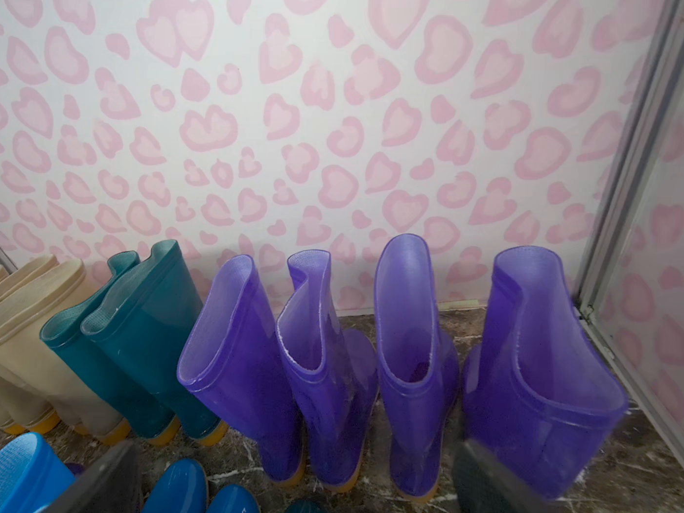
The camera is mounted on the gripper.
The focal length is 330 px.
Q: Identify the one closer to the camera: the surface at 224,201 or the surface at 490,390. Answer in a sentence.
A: It's the surface at 490,390.
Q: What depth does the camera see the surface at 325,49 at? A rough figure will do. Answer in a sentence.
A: The depth is 469 millimetres.
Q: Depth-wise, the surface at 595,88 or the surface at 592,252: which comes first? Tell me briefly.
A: the surface at 595,88
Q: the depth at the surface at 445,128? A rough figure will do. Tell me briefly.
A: Around 522 millimetres.
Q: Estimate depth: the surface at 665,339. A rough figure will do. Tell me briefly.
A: 527 millimetres, roughly.
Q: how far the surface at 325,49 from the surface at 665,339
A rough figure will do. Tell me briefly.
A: About 605 millimetres apart.
